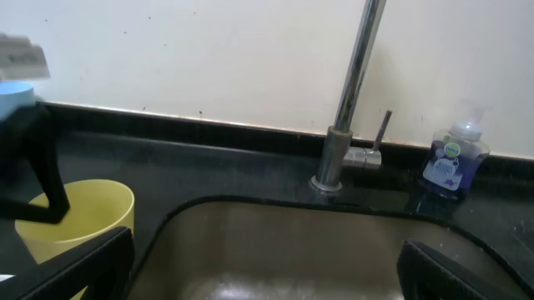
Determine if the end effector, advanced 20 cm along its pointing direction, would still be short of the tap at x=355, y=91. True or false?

True.

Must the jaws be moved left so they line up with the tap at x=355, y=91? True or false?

False.

